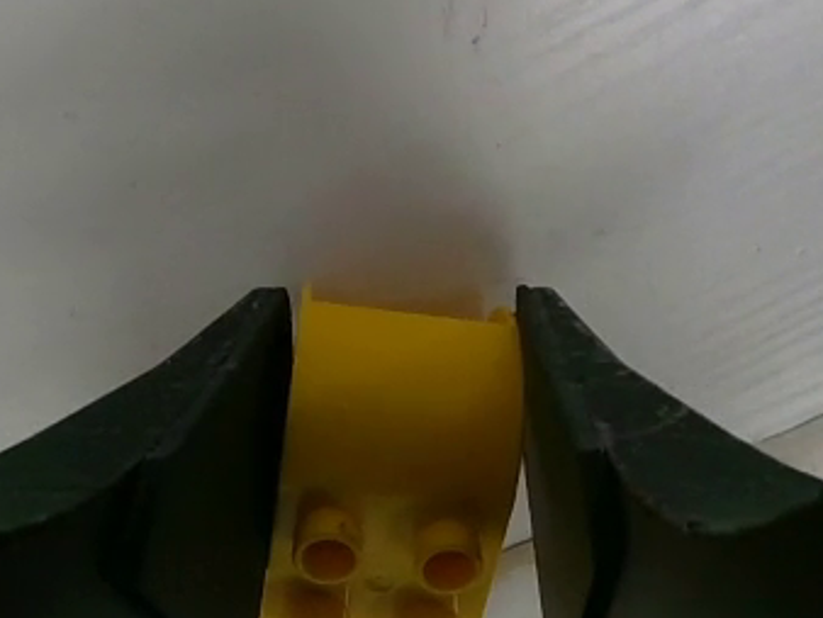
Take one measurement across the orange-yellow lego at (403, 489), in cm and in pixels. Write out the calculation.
Real span ~ 3.1 cm
Opposite edges: (280, 475), (512, 502)
Span in pixels = sqrt((512 - 280)**2 + (502 - 475)**2) = 234 px
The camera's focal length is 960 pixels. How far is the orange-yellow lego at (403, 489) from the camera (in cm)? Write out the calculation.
Distance = focal length * real span / span in pixels = 960 * 3.1 / 234 = 12.7 cm
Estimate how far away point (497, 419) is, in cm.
12.6
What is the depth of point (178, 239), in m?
0.15
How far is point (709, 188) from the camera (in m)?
0.15
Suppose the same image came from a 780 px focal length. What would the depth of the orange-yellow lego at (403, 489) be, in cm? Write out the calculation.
Distance = focal length * real span / span in pixels = 780 * 3.1 / 234 = 10.3 cm
